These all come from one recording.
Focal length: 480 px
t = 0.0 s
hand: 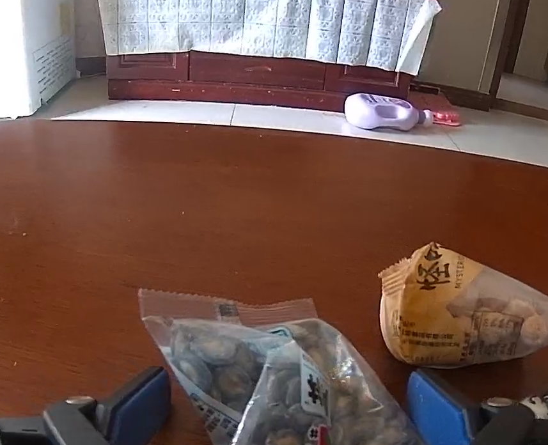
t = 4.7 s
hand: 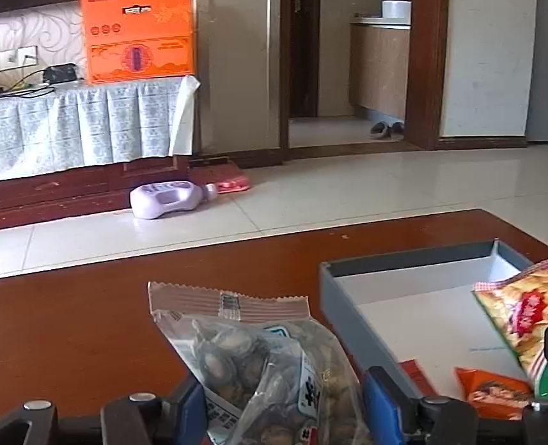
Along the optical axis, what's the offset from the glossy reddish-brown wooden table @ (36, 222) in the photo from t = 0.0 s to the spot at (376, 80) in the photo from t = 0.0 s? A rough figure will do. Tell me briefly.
Roughly 1511mm.
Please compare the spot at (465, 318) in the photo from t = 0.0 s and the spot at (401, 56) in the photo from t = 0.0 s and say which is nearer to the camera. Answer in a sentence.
The nearer one is the spot at (465, 318) in the photo from t = 0.0 s.
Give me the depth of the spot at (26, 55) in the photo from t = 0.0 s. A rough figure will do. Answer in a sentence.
Its depth is about 1478mm.
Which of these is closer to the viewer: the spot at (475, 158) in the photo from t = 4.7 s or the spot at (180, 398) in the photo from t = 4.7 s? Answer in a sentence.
The spot at (180, 398) in the photo from t = 4.7 s is nearer the lens.
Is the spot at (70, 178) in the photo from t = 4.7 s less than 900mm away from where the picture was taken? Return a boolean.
False
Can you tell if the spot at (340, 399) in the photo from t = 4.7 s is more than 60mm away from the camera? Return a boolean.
True
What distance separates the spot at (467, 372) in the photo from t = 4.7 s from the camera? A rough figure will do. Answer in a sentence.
The spot at (467, 372) in the photo from t = 4.7 s sits about 279mm away.
